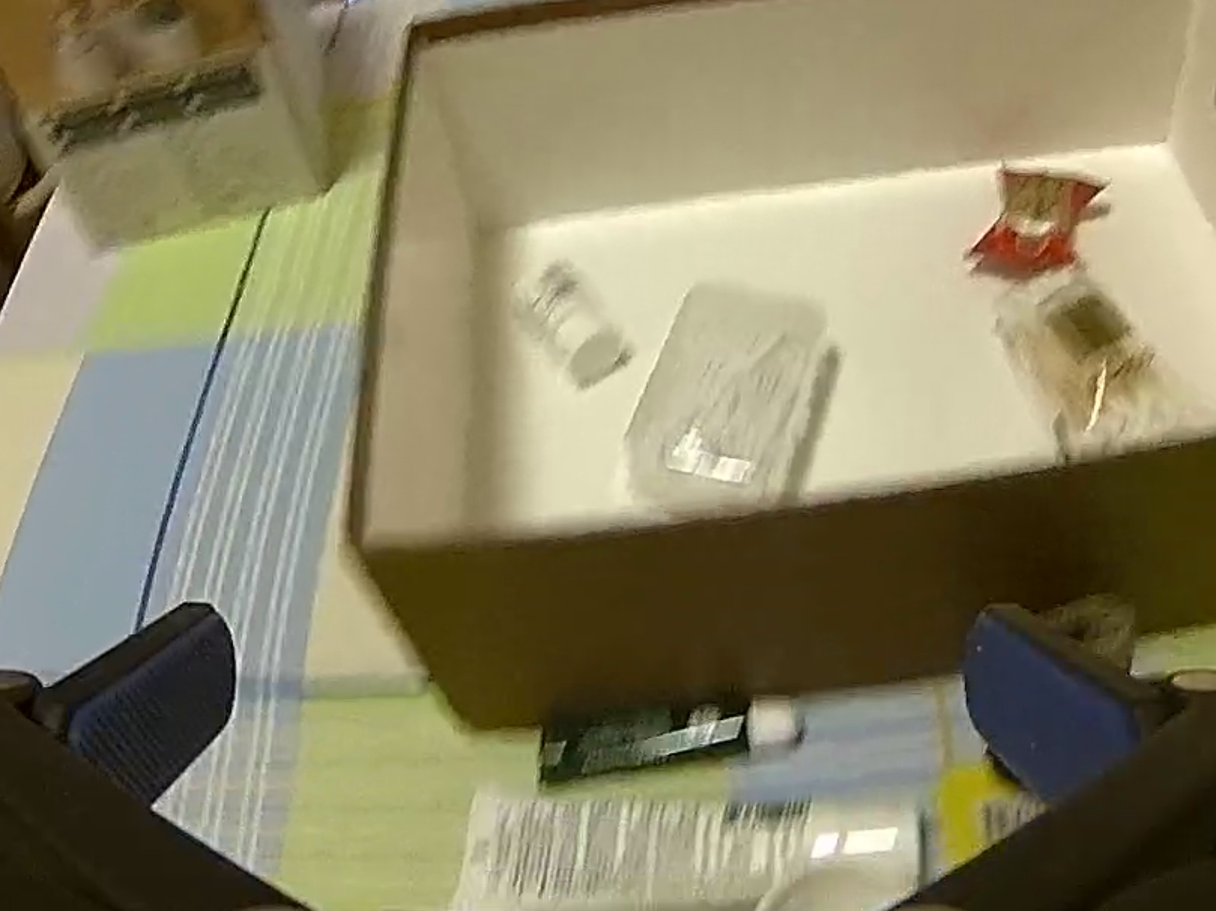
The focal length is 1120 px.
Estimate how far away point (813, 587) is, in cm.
28.4
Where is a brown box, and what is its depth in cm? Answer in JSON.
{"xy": [923, 573], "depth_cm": 28.3}
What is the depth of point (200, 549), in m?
0.412
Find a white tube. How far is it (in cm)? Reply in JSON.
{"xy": [698, 844], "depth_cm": 30.0}
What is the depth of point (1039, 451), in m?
0.389
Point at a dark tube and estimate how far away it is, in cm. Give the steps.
Position in the image: (653, 738)
Endpoints: (540, 755), (795, 714)
Size in pixels = √((795 − 540)² + (755 − 714)²) = 258 px
Actual size ≈ 8.2 cm
Distance from the camera = focal length × actual size / size in pixels = 1120 × 8.2 / 258 = 35.6 cm
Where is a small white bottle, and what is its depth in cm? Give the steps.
Position in the image: (570, 325)
Endpoints: (529, 277), (611, 375)
Size in pixels = √((611 − 529)² + (375 − 277)²) = 128 px
Actual size ≈ 5.2 cm
Distance from the camera = focal length × actual size / size in pixels = 1120 × 5.2 / 128 = 45.5 cm
